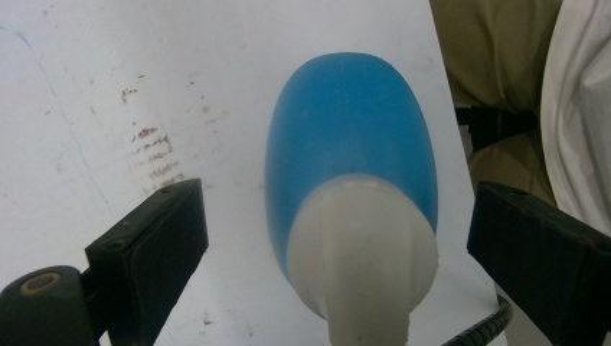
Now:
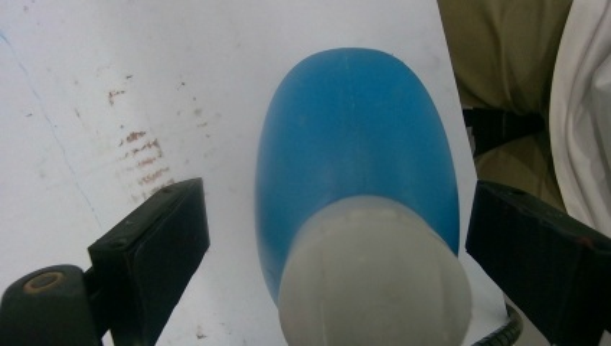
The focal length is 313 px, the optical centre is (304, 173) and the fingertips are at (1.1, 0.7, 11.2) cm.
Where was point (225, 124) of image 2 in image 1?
[231, 121]
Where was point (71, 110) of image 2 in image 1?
[86, 108]
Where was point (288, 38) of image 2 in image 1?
[291, 41]
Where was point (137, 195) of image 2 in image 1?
[148, 188]
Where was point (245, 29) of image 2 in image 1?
[251, 32]
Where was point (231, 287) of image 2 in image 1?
[236, 275]
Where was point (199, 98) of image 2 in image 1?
[207, 97]
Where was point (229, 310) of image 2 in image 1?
[235, 298]
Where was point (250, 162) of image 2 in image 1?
[254, 156]
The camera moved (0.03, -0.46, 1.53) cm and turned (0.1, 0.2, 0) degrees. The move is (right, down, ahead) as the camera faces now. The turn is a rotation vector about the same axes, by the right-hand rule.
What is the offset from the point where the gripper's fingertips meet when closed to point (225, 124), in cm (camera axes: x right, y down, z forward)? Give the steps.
Match in image 1: (231, 121)
Lens distortion: small
With the camera's turn undone = (231, 121) rotated by (-0.1, -0.2, 0) degrees = (230, 122)
Shift in x = 230 - 225 = 5 px, too small to triangulate
Depth by eye ≈ 24.4 cm
Right of the camera = (x - centre x) * depth / focal length = (225 - 304) * 24.4 / 313 = -6.2 cm
Down from the camera = (y - centre y) * depth / focal length = (124 - 173) * 24.4 / 313 = -3.8 cm
From the fingertips = (right, down, depth) - fingertips = (-6.2, -3.8, 24.4) - (1.1, 0.7, 11.2) = (-7.3, -4.5, 13.2) cm
Would the fingertips close on that exact spot? no
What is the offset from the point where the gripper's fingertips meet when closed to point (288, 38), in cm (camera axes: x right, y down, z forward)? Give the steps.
Match in image 1: (291, 41)
Lens distortion: small
With the camera's turn undone = (291, 41) rotated by (-0.1, -0.2, 0) degrees = (290, 42)
Shift in y = 42 - 38 = 4 px, too small to triangulate
Depth by eye ≈ 23.0 cm
Right of the camera = (x - centre x) * depth / focal length = (288 - 304) * 23.0 / 313 = -1.2 cm
Down from the camera = (y - centre y) * depth / focal length = (38 - 173) * 23.0 / 313 = -9.9 cm
From the fingertips = (right, down, depth) - fingertips = (-1.2, -9.9, 23.0) - (1.1, 0.7, 11.2) = (-2.3, -10.6, 11.8) cm
Would the fingertips close on that exact spot? no
